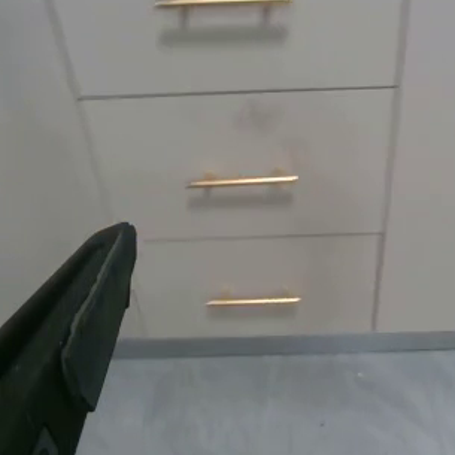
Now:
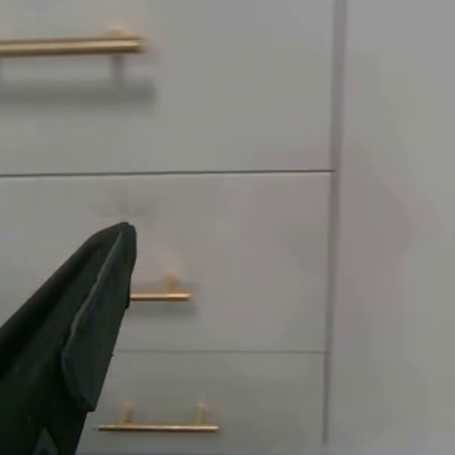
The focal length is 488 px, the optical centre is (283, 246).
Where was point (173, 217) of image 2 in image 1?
[284, 122]
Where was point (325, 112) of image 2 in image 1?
[392, 43]
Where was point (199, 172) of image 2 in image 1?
[306, 88]
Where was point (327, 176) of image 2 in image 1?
[392, 91]
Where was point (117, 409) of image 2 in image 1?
[214, 297]
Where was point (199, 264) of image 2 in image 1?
[296, 161]
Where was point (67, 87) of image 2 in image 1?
[231, 28]
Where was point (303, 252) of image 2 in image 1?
[369, 149]
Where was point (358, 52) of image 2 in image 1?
[414, 2]
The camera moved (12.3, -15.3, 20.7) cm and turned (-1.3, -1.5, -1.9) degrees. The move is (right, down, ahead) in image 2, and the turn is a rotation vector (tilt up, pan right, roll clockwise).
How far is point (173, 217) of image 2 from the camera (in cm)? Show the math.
Match in image 1: (284, 122)
Lens distortion: small
Corrected for the turn = (284, 122) rotated by (1.3, 1.5, 1.9) degrees = (301, 110)
Disparity in x = 301 - 173 = 128 px
Pixels from centre = 301 - 283 = 18 px
Depth = (focal length × move right - pixels from centre × move ahead) / disparity = (488 × 12.3 - 18 × 20.7) / 128 = (6002.4 - 372.6) / 128 = 5629.8 / 128 = 44.0 cm
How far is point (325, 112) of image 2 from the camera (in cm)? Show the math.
Match in image 1: (392, 43)
Lens distortion: small
Corrected for the turn = (392, 43) rotated by (1.3, 1.5, 1.9) degrees = (414, 33)
Disparity in x = 414 - 325 = 89 px
Pixels from centre = 414 - 283 = 131 px
Depth = (focal length × move right - pixels from centre × move ahead) / disparity = (488 × 12.3 - 131 × 20.7) / 89 = (6002.4 - 2711.7) / 89 = 3290.7 / 89 = 37.0 cm
